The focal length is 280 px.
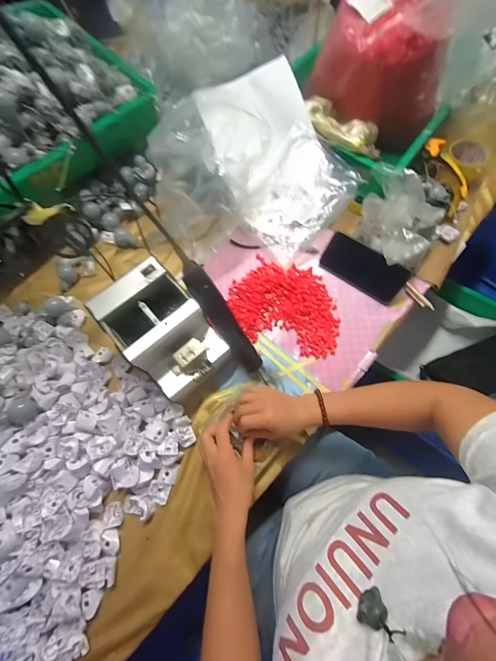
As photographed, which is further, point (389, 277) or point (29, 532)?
point (389, 277)

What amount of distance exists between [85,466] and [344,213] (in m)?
0.771

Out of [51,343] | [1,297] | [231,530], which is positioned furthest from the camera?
[1,297]

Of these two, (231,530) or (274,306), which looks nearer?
(231,530)

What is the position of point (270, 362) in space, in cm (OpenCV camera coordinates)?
(4.2, 6.0, 51.7)

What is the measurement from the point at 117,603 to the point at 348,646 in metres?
0.377

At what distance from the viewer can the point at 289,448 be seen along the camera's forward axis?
0.475 meters

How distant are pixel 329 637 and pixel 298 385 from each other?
0.318 metres

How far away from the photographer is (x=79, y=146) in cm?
51.0

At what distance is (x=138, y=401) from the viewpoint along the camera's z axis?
47.0 cm

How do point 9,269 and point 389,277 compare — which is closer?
point 389,277

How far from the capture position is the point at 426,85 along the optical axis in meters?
0.607

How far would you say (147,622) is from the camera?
16.00 inches

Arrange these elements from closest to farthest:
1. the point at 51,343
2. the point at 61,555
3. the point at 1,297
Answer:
the point at 61,555 < the point at 51,343 < the point at 1,297

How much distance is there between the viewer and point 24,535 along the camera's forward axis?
385 mm

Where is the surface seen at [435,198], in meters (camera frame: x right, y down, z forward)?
(0.417, -0.294, 0.613)

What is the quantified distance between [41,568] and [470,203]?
3.636 feet

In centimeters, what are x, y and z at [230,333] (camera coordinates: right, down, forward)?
(-2.9, 0.4, 45.4)

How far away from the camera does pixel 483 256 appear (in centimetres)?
106.8

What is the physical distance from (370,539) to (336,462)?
28.2 cm

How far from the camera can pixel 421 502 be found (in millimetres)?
242

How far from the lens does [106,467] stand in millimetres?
428

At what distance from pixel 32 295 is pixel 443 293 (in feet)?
3.818
